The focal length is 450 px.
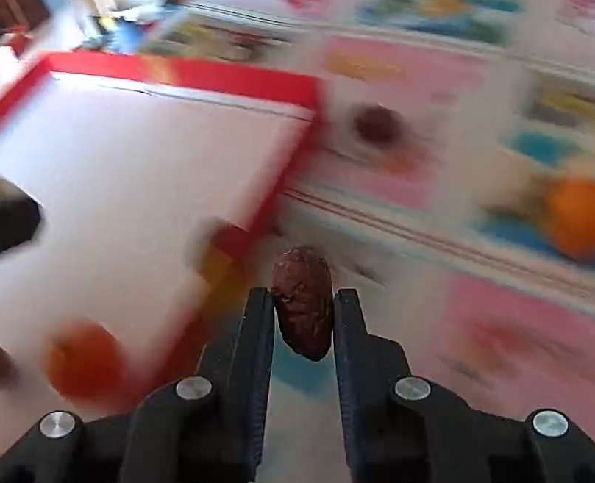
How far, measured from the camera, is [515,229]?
17.5cm

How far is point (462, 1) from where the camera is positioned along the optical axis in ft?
0.956

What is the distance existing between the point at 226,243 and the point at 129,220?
72 mm

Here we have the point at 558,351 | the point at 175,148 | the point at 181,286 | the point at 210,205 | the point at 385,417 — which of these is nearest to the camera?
the point at 385,417

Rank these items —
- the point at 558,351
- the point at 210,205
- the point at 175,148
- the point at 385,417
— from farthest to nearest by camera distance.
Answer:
the point at 175,148 → the point at 210,205 → the point at 558,351 → the point at 385,417

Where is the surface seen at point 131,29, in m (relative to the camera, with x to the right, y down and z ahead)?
(-0.620, -0.762, 1.456)

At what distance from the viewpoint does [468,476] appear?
0.194 ft

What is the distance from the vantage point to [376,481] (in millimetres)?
70

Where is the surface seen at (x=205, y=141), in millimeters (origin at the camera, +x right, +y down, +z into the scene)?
(-51, -54, 242)

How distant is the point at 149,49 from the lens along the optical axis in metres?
0.326

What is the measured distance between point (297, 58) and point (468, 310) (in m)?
0.204

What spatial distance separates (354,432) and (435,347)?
0.297 feet

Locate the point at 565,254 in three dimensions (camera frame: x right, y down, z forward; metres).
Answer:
(0.104, 0.008, 0.155)

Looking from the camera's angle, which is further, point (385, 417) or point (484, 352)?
point (484, 352)

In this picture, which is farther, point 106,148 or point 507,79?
point 106,148

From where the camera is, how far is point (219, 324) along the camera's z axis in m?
0.181

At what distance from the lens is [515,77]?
22.9cm

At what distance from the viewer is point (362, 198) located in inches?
8.04

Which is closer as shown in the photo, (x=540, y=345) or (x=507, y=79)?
(x=540, y=345)

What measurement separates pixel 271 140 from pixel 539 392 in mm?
174

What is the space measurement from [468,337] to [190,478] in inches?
4.64

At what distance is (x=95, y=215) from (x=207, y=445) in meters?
0.183

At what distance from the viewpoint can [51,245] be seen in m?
0.217
